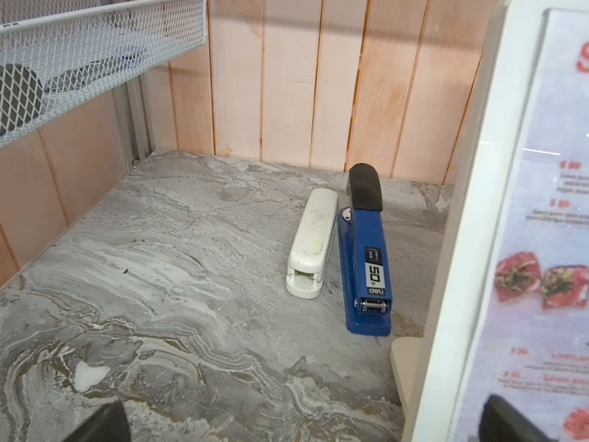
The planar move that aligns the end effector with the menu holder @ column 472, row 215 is 6 centimeters right and 3 centimeters up.
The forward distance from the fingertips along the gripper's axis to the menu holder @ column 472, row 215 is 4 centimeters.
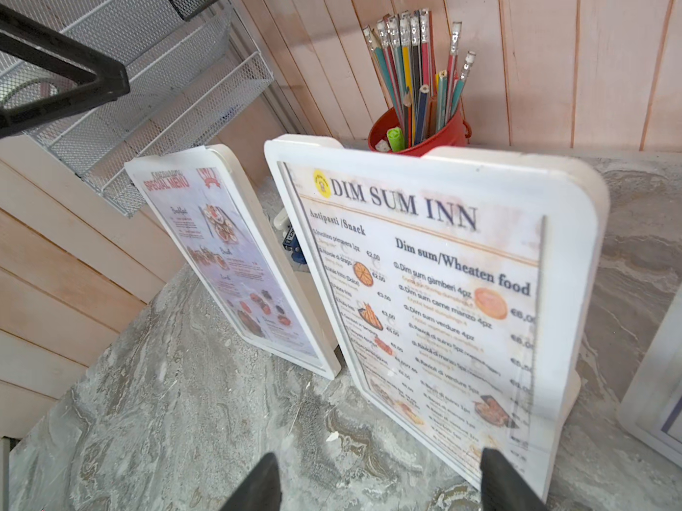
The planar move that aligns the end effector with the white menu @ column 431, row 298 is 2 centimeters right and 2 centimeters up.
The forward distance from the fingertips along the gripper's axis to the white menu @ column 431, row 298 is 7 centimeters.
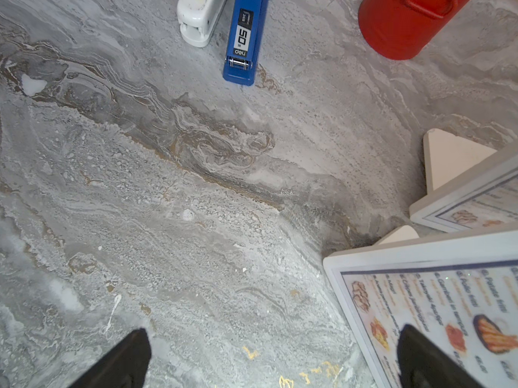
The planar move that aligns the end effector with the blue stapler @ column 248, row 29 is 2 centimeters left and 11 centimeters up.
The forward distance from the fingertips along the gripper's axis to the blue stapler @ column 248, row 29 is 21 centimeters.
